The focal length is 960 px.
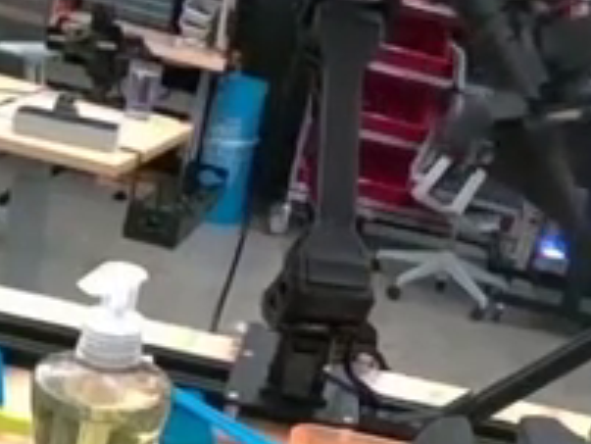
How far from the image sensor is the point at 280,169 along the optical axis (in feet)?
15.905

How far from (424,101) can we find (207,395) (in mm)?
3883

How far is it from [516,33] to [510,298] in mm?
3866

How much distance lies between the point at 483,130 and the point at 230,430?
0.369 m

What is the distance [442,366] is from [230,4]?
219.5 centimetres

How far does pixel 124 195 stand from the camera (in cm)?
227.8

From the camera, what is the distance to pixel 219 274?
13.202ft

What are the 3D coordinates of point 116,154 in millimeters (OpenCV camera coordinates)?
(-372, -139, 2110)

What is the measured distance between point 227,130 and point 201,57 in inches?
14.02

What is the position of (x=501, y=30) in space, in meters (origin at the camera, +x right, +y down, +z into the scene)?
(0.137, -0.126, 0.629)

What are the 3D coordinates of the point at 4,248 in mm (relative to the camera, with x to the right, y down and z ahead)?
(-1072, 108, 3723)

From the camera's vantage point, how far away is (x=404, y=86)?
464.2 centimetres

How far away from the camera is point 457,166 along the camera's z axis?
615mm

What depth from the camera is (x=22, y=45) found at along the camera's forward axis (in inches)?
135.41

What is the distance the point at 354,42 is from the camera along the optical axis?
897mm

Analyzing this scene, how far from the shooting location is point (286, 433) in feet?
2.819

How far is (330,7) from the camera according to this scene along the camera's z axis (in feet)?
2.929

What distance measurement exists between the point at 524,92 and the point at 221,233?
404.1 cm
